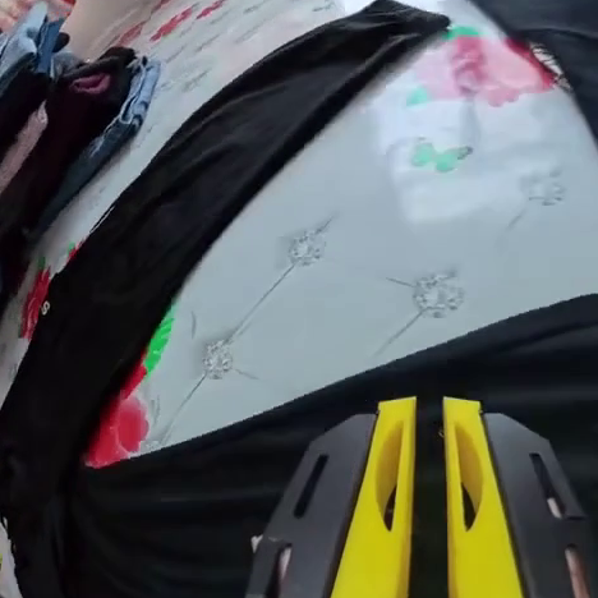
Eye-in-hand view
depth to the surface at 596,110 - 20.1cm
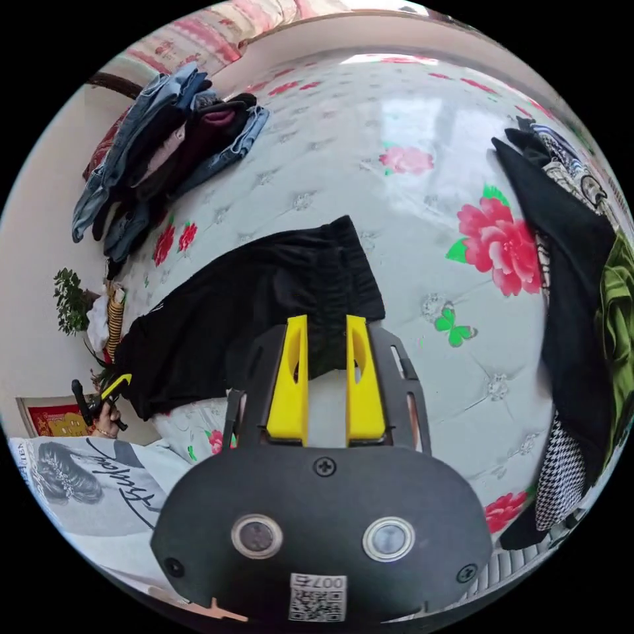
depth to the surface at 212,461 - 4.2cm
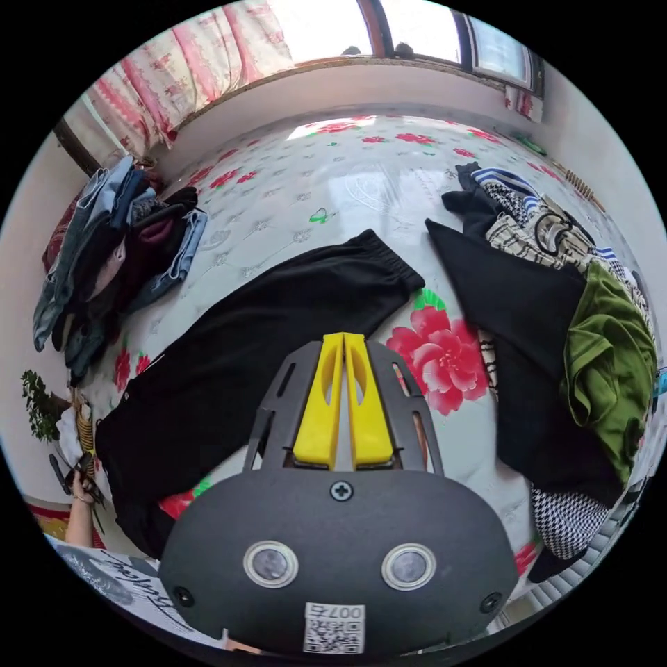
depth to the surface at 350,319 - 20.4cm
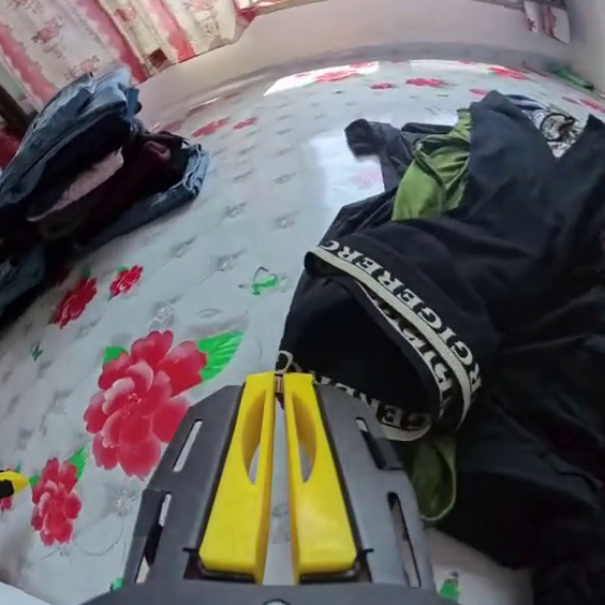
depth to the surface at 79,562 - 18.0cm
